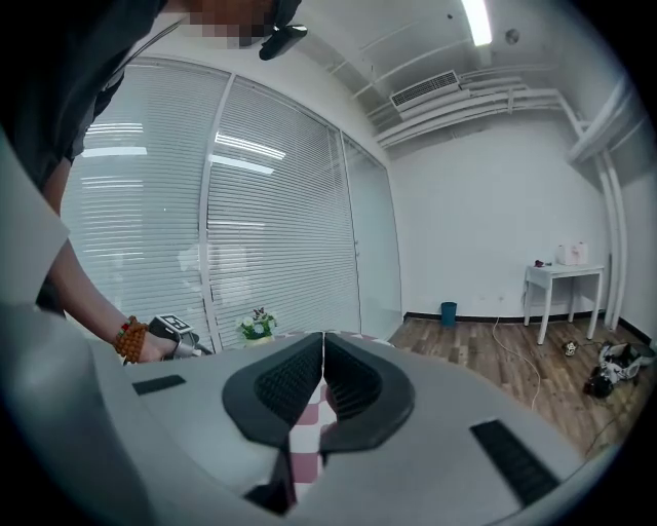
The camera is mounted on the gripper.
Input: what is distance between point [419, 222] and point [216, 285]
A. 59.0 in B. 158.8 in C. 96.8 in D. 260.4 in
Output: C.
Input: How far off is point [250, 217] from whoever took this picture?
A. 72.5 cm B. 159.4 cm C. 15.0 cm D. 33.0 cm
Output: A.
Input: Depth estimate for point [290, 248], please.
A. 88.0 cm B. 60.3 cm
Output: A.
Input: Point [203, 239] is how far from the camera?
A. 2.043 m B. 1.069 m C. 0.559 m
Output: C.
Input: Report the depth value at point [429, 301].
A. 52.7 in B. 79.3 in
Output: B.
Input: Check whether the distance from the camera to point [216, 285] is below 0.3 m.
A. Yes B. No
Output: B.
